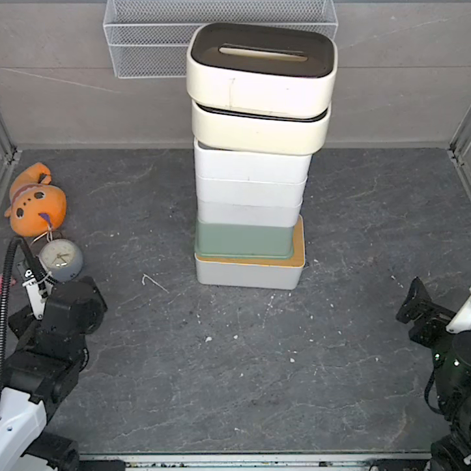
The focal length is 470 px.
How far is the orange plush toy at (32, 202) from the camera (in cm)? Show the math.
Opposite edges: (8, 217), (57, 186)
Actual span ≈ 11.9 cm
Span in the image = √((57 − 8)² + (217 − 186)²) = 58 px
Depth = focal length × actual span ÷ span in the image = 470 × 11.9 ÷ 58 = 96.4 cm
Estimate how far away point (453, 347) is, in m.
0.599
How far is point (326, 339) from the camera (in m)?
0.911
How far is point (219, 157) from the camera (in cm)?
72.0
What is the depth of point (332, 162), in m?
1.200
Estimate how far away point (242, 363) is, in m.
0.882
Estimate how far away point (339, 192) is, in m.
1.143
